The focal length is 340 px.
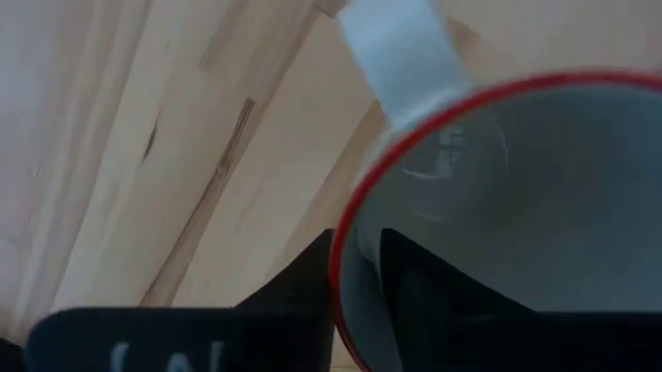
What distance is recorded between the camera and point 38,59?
0.172 m

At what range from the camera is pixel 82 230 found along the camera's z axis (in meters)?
0.205

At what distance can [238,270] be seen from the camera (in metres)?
0.203

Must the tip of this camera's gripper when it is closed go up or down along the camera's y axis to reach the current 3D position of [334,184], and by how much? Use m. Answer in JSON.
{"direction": "up", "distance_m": 0.022}

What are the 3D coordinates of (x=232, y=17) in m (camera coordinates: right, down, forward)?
(-0.047, -0.081, 0.155)

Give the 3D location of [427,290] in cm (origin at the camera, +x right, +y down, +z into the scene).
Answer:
(1.9, 2.1, 6.8)

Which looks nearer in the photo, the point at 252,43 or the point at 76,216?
the point at 252,43

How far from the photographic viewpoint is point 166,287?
8.40 inches

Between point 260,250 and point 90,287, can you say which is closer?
point 260,250

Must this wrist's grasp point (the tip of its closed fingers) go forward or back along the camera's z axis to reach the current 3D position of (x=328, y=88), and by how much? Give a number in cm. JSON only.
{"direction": "forward", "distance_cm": 5.2}

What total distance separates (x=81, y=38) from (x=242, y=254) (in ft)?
0.457

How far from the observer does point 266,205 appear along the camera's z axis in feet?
0.609

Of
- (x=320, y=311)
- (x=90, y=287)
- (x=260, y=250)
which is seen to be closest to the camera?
(x=320, y=311)

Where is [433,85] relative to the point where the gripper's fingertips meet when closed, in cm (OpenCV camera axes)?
(3.6, -6.7, 4.5)

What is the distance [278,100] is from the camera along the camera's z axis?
0.544 ft

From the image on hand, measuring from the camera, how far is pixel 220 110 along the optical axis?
0.171m

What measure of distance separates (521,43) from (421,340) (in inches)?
5.42

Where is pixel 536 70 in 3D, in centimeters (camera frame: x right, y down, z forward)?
(9.1, -5.3, 14.9)

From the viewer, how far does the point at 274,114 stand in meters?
0.168

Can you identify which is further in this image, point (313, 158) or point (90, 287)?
point (90, 287)

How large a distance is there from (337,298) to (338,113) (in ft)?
0.346

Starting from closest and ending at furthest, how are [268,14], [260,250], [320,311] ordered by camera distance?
[320,311]
[268,14]
[260,250]

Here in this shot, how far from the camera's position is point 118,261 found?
0.211m

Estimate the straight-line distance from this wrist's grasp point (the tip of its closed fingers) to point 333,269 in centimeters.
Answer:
3.2

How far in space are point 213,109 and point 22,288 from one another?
19.5cm

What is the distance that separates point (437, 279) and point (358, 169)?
107 millimetres

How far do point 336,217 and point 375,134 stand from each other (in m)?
0.050
